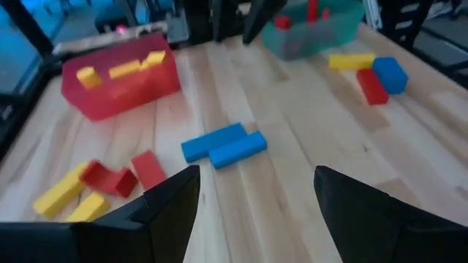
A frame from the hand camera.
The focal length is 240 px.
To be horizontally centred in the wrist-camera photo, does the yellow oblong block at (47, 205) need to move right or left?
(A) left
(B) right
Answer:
(B)
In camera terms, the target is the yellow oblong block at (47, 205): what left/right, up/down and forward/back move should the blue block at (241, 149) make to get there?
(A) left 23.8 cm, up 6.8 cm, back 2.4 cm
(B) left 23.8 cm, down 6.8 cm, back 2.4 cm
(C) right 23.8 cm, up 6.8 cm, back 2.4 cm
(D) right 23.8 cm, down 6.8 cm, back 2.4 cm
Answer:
(B)
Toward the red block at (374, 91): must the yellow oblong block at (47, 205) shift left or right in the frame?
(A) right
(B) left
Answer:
(A)
